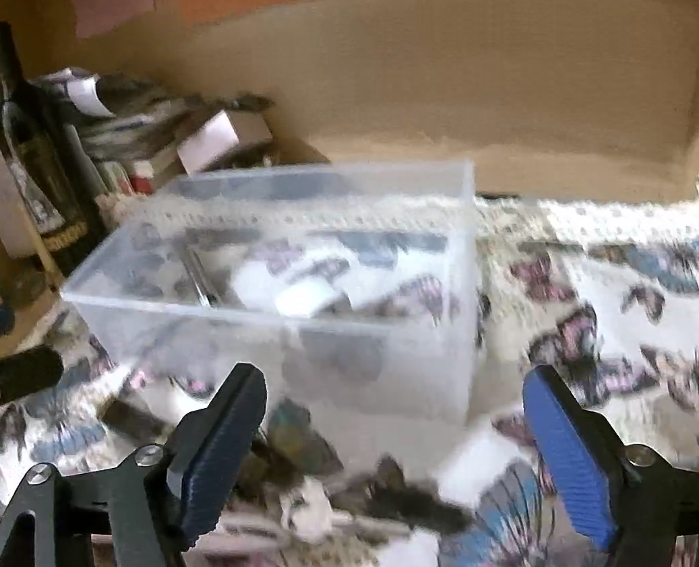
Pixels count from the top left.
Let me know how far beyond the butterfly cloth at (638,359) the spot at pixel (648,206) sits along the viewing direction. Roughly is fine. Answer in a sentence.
Behind the butterfly cloth at (638,359), at a greater camera distance, sits the spot at pixel (648,206), by 0.08 m.
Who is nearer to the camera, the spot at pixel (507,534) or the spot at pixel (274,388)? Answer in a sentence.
When the spot at pixel (507,534) and the spot at pixel (274,388) are compared by distance to the camera, the closer is the spot at pixel (507,534).
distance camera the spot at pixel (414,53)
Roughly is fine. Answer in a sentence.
Relative to the camera, the spot at pixel (414,53) sits at a depth of 0.33 m.
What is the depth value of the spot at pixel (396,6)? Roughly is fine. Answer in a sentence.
Along the camera's viewing axis, the spot at pixel (396,6) is 0.31 m out.
